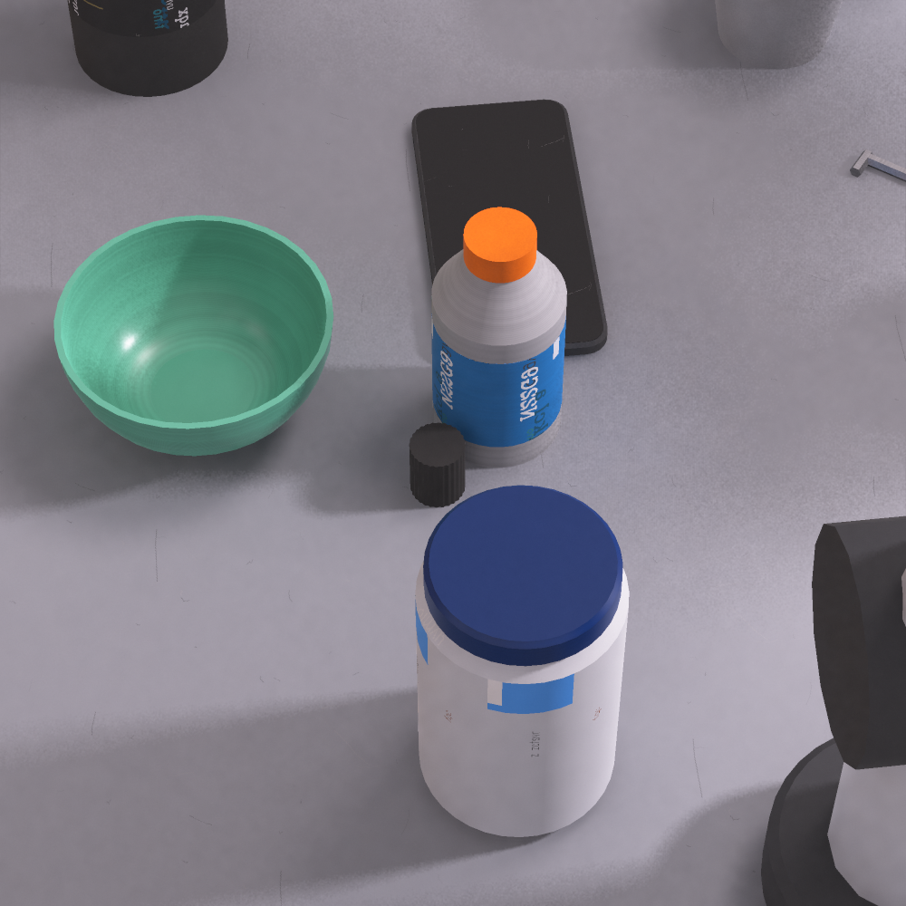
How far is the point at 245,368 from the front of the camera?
1177mm

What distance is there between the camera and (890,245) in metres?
1.226

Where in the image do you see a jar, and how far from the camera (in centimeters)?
(519,660), 93.5 centimeters

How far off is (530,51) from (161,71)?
183 mm

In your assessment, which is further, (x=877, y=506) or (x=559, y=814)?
(x=877, y=506)

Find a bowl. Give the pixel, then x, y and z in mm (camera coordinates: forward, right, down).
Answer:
(195, 332), at (1188, -116, -54)

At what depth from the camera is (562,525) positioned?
960 millimetres

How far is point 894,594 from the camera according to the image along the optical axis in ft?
2.767

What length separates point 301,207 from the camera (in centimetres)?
124.2

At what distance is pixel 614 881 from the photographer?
3.365 ft

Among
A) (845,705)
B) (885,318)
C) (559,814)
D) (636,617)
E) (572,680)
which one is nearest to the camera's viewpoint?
(845,705)

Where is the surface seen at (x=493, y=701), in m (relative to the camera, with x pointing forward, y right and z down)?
(0.954, 0.015, 0.090)

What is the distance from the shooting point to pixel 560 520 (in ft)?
3.153

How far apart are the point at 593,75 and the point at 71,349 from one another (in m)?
0.314

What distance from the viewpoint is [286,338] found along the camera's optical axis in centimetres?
117.3

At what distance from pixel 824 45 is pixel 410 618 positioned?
393mm

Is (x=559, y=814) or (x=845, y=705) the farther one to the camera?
(x=559, y=814)

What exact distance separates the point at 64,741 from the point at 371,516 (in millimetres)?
166

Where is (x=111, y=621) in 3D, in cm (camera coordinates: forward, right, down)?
(110.0, -14.3, 7.0)
